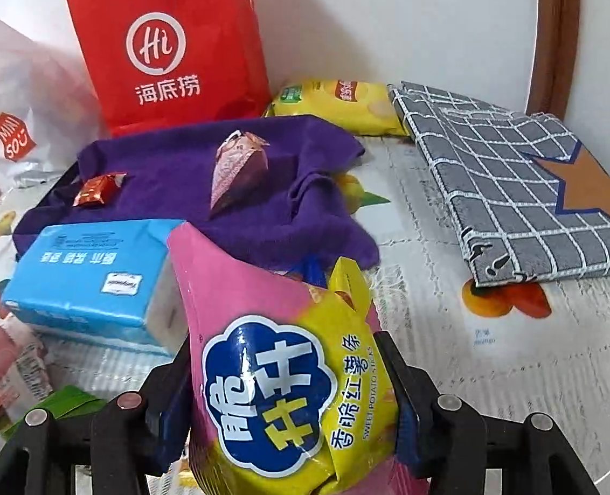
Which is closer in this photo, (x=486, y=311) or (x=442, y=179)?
(x=486, y=311)

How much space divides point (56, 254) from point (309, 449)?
0.770 feet

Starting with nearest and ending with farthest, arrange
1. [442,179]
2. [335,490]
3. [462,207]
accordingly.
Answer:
[335,490], [462,207], [442,179]

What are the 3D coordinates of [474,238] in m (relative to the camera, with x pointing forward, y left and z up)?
(0.229, -0.128, 0.007)

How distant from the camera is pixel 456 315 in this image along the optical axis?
0.213m

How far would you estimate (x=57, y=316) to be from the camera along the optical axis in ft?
0.580

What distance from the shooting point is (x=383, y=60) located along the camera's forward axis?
0.440m

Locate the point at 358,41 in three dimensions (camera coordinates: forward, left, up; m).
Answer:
(0.424, -0.083, 0.307)

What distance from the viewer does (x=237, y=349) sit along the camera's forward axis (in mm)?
79

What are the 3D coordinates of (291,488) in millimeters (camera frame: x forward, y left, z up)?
(65, 3, -58)

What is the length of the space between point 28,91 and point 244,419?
510 millimetres

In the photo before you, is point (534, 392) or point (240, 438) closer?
point (240, 438)

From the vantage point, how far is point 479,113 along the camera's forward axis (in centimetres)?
40.5

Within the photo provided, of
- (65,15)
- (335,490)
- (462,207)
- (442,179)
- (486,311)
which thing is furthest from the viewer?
(65,15)

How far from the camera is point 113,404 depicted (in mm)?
67

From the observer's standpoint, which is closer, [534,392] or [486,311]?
[534,392]

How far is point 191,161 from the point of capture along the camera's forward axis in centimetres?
38.7

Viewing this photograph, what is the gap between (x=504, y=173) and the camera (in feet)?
0.996

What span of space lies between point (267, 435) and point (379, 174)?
307mm

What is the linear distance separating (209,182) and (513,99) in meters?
0.518

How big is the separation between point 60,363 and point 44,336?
39 mm

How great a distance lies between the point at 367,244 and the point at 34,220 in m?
0.369

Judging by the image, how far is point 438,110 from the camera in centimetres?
37.2
